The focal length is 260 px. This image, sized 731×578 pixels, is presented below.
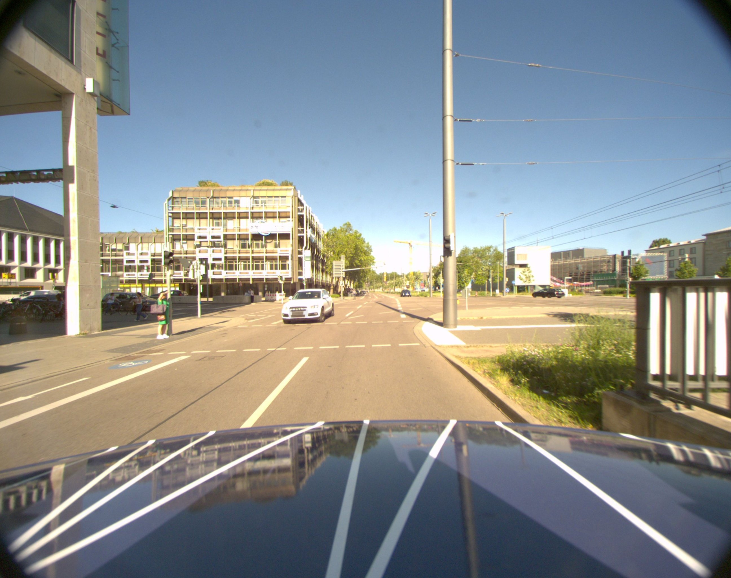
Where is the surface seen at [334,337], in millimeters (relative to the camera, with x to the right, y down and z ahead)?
(-1108, 1565, 8905)

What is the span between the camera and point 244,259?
158 ft

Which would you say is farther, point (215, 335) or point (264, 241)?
point (264, 241)

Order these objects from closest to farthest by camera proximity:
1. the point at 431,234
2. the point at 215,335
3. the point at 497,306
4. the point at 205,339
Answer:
the point at 205,339 < the point at 215,335 < the point at 497,306 < the point at 431,234

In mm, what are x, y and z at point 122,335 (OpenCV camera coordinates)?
(-9990, 1762, 10494)

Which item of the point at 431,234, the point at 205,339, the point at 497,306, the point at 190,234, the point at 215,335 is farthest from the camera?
the point at 190,234

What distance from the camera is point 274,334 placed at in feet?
33.4

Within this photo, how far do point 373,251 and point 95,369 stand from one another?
65311 mm

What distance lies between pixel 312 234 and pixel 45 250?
174 feet

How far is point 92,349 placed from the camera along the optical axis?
796cm

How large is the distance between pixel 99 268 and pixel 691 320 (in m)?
16.2

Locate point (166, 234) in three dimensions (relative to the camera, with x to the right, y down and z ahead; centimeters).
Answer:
(-3797, -1090, 4866)

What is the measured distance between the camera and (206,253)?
46903mm

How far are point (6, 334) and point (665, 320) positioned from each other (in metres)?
19.7

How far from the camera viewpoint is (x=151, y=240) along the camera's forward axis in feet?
166

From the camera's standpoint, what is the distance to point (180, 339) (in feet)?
31.5

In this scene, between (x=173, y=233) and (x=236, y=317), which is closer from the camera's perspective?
(x=236, y=317)

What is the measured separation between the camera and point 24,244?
48.2 metres

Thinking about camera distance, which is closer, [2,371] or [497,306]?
[2,371]

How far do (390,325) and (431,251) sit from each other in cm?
3574

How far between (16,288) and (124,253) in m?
14.8

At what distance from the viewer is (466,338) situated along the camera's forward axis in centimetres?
771

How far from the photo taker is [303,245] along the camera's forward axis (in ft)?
171
